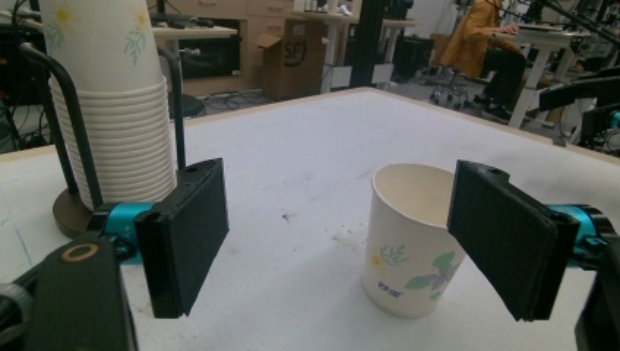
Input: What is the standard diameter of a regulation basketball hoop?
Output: A regulation basketball hoop has an inside diameter of 18 inches, which is approximately 45.7 centimetres.
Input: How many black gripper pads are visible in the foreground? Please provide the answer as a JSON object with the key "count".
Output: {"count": 2}
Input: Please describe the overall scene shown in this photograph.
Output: The photograph shows a white tabletop with a floral-patterned paper cup between the jaws of a gripper and a stack of similar cups in a holder on the left. Behind the table is a cluttered workspace containing desks, cables and a cardboard box, with a person partly visible at the upper right.
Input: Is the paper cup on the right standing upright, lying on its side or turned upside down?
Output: The paper cup on the right is standing upright with its opening facing upwards.
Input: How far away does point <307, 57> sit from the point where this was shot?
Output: 2.72 m
